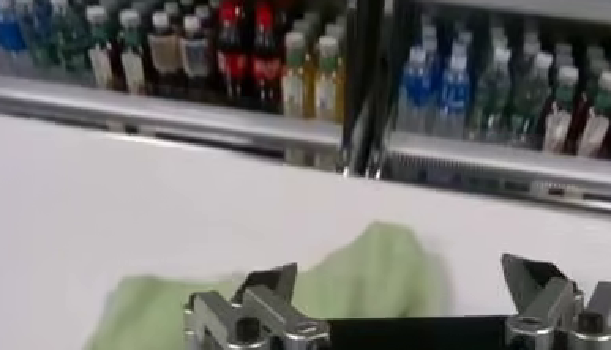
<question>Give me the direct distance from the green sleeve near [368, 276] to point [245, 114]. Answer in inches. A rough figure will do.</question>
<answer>36 inches</answer>
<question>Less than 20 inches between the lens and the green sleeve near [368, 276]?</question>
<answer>Yes</answer>
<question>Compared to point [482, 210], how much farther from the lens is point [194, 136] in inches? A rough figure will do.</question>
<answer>33 inches</answer>
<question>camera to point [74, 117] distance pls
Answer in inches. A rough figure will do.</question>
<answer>48 inches</answer>
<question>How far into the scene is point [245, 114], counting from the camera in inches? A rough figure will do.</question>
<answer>45 inches</answer>
